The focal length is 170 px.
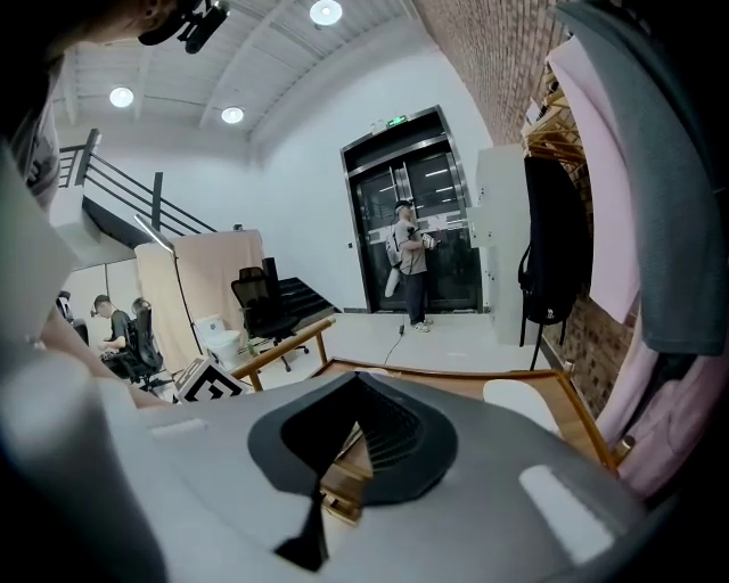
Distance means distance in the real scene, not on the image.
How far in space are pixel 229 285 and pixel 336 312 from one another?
2168 mm

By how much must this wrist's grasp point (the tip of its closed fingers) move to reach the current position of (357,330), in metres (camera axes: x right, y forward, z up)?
(-0.067, 2.468, -0.608)

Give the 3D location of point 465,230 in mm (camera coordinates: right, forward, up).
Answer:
(1508, 2235, 831)

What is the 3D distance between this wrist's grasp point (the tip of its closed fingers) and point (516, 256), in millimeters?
1730

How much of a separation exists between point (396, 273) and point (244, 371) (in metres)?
1.99

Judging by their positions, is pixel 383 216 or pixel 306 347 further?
pixel 383 216

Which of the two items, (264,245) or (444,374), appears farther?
(264,245)

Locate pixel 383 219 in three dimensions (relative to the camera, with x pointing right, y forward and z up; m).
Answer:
(0.373, 2.888, 1.194)

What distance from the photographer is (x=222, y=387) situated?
15.8 cm

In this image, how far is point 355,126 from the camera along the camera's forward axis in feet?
8.22

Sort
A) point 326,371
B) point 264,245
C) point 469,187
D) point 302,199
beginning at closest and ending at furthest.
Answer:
1. point 326,371
2. point 469,187
3. point 302,199
4. point 264,245

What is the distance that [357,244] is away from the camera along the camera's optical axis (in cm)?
307.8

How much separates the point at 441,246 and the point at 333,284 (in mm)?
2210

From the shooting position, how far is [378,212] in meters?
2.91

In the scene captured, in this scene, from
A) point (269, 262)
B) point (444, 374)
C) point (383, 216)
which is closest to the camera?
point (444, 374)

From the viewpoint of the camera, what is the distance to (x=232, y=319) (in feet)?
6.99

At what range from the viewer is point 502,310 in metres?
1.31

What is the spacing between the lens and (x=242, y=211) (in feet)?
12.59

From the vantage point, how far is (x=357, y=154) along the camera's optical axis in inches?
110.29

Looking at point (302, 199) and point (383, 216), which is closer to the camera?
point (383, 216)

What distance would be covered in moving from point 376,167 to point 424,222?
127.0 cm

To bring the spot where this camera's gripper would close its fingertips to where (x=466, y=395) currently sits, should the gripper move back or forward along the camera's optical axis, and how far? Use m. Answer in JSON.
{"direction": "forward", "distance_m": 0.195}

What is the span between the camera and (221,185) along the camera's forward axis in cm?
334.6

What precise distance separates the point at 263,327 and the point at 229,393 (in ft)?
6.22

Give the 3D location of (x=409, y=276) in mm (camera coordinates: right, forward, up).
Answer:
(570, 2026, 136)

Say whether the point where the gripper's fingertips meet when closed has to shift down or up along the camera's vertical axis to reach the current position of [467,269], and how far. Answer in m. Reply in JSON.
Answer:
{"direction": "up", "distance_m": 0.322}

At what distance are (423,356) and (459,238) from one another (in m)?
1.79
